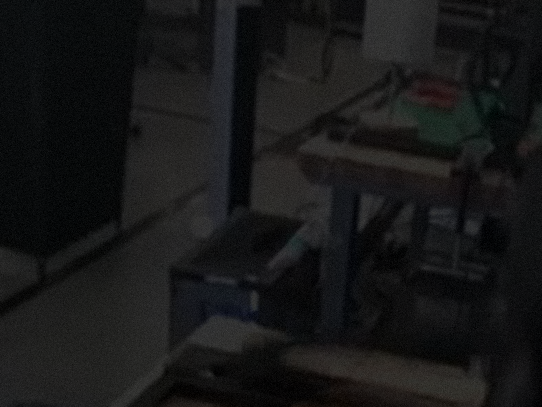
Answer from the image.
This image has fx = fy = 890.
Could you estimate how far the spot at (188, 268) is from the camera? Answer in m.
2.13 metres

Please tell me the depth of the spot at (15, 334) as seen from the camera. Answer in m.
2.95 metres

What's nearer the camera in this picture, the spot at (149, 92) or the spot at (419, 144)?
The spot at (419, 144)

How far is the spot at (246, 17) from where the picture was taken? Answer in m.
3.34 metres

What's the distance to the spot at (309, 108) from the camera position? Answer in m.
4.50 metres

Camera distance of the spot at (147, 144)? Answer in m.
4.68 metres

